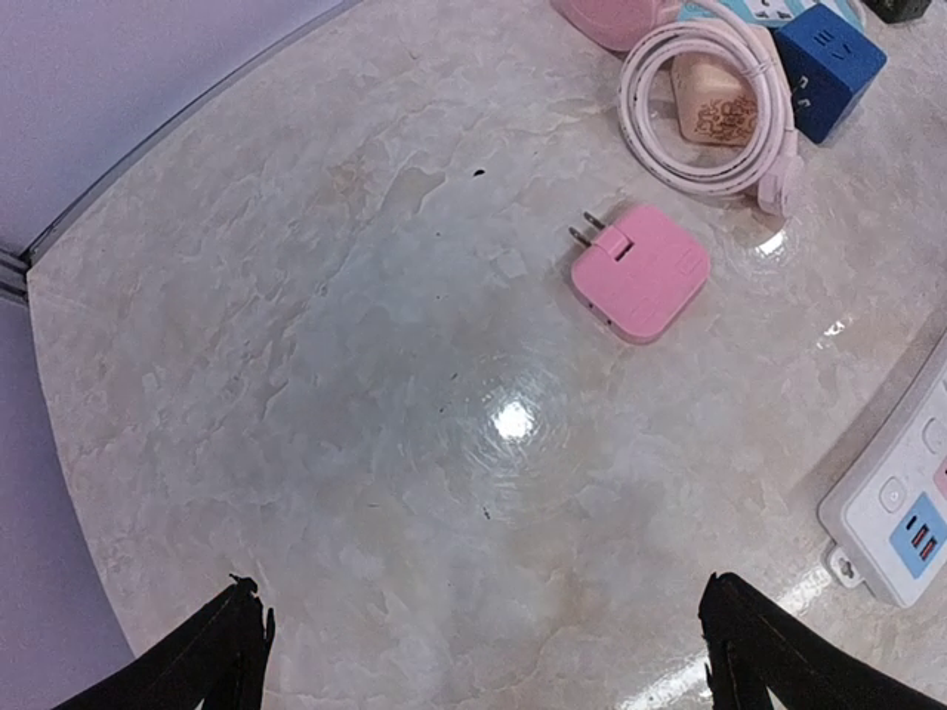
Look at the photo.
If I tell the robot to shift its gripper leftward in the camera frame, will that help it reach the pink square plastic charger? No
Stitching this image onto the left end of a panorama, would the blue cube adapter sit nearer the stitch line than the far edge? Yes
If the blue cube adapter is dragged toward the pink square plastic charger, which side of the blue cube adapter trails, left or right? Right
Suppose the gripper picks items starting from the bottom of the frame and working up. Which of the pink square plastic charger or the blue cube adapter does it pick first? The pink square plastic charger
